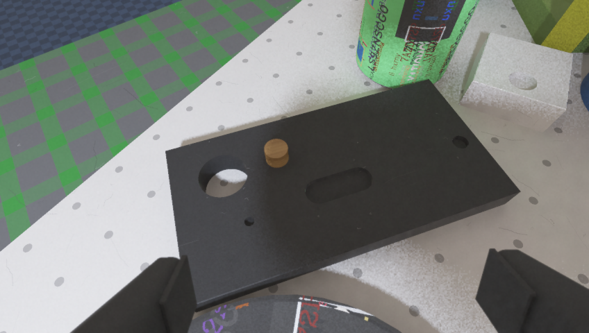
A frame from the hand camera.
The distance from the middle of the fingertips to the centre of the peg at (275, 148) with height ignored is 9.3 centimetres.
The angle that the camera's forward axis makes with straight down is 32°.
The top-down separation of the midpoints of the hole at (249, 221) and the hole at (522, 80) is 20.9 centimetres.
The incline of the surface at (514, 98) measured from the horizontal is 90°.
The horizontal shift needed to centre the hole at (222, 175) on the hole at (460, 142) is 15.1 centimetres.
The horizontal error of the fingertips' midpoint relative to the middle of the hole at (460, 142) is 13.6 centimetres.
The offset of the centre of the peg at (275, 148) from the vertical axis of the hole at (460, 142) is 11.7 centimetres.
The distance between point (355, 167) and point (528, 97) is 12.9 centimetres.
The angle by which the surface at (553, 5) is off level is 0°.
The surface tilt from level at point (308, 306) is 39°.
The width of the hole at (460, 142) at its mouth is 1.0 centimetres.
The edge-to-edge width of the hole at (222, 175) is 3.0 centimetres.
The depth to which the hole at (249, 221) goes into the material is 0.3 centimetres.
